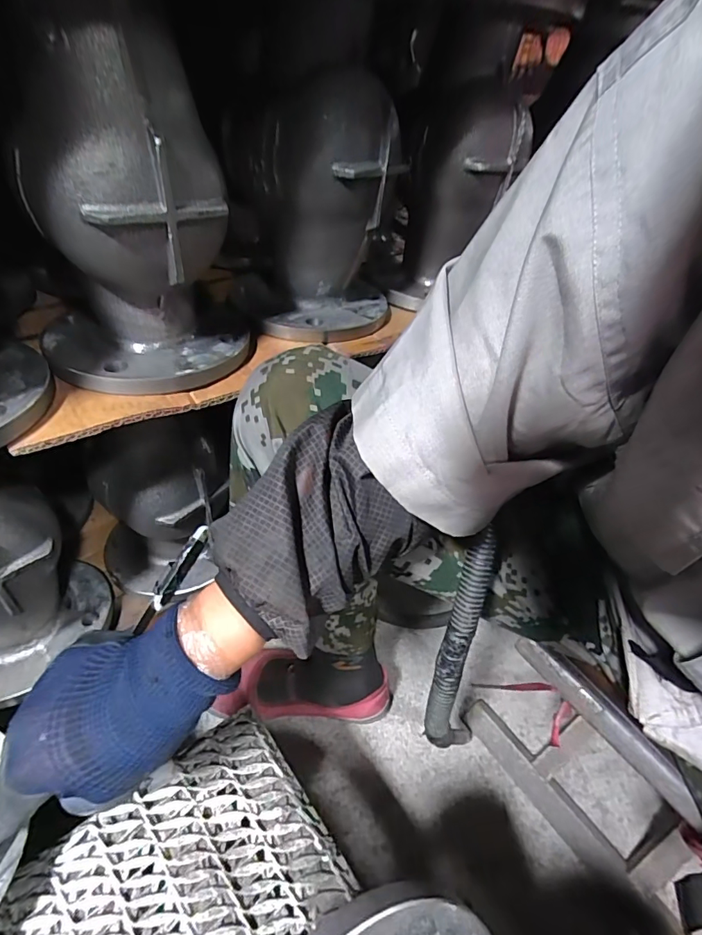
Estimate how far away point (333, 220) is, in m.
0.378
